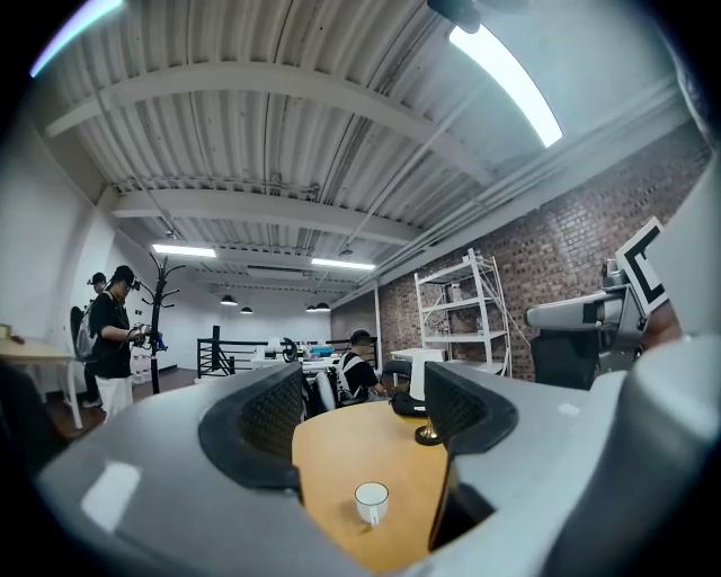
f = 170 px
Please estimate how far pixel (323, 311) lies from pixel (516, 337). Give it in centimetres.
Straight line: 448.9 centimetres.
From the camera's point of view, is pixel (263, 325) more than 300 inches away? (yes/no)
no
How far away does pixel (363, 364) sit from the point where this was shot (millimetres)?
It's about 1424 millimetres away.
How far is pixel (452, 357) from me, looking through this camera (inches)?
Roughly 93.0 inches.
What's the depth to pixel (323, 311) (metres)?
About 4.922 metres from the camera.
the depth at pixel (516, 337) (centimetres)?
The camera is 155.6 centimetres from pixel (516, 337).
